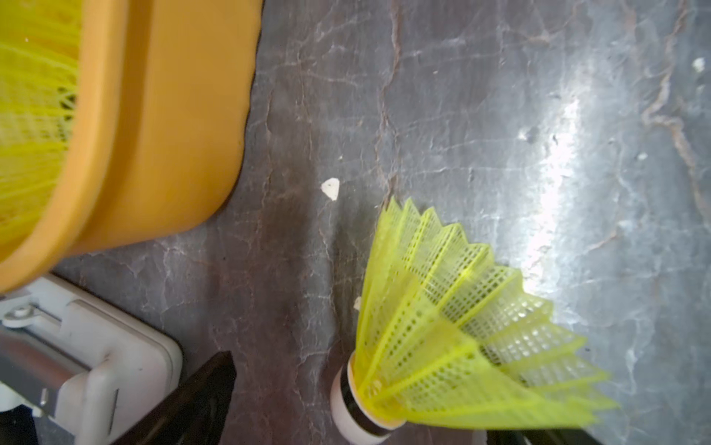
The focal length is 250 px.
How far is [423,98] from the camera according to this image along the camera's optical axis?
98 mm

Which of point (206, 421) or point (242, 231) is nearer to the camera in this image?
point (206, 421)

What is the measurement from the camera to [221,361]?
8.7cm

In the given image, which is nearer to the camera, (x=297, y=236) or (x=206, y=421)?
(x=206, y=421)

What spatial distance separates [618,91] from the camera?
8.5cm

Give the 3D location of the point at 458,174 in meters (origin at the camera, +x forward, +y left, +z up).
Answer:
(0.097, -0.041, 0.017)

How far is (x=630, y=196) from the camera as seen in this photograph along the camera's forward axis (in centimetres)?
8.6

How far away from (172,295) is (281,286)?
2.42 inches

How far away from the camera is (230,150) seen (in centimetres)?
9.8

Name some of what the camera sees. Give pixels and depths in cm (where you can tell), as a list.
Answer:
- grey worktop (500, 116): 9.3 cm
- loose shuttlecock (462, 339)
- small white fleck (331, 188): 10.8 cm

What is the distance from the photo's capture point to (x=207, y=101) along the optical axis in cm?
8.0

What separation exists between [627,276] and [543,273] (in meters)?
0.026

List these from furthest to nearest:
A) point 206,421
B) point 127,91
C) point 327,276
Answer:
point 327,276 > point 206,421 > point 127,91

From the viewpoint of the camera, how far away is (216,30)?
79mm

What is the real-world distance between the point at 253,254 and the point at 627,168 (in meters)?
0.147

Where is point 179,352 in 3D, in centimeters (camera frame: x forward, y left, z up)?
(12.2, 8.4, -6.0)

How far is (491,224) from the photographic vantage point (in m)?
0.095

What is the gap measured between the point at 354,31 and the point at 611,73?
3.67 inches
